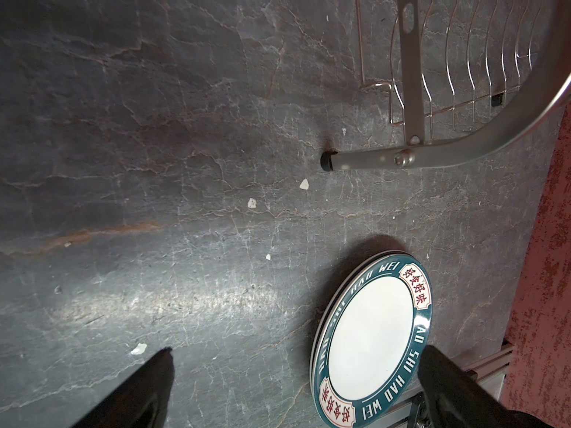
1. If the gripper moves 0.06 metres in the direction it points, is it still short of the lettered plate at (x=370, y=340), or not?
yes
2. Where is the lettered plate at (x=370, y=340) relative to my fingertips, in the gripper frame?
right: 8.4 centimetres, down: 15.5 centimetres, forward: 13.2 centimetres
